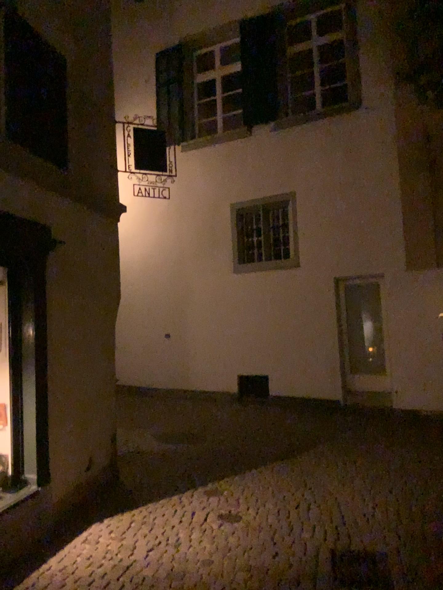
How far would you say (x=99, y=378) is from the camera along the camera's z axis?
4.89m

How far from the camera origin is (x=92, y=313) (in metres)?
4.82

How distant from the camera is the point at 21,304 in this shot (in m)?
3.81

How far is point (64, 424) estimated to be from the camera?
13.7 feet

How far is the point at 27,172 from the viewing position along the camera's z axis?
3.83 metres

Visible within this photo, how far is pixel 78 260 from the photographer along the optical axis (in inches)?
181

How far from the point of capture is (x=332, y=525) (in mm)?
3900

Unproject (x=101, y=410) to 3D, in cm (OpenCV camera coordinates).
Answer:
(-120, 122, 492)

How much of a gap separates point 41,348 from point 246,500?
7.35 feet

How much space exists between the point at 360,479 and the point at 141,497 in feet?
6.96

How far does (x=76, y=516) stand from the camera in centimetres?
409

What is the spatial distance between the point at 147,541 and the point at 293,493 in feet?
4.85

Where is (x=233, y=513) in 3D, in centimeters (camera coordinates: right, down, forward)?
(11, 190, 412)

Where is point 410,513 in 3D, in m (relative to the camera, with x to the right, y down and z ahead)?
(1.59, 1.88, 4.09)

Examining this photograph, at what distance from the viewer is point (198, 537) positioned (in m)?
3.72

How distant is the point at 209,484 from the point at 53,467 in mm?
1576
